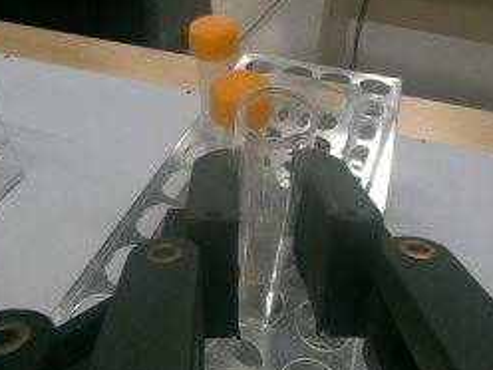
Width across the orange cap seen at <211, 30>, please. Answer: About 2.0 centimetres.
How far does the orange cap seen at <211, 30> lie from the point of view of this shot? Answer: About 17.9 centimetres.
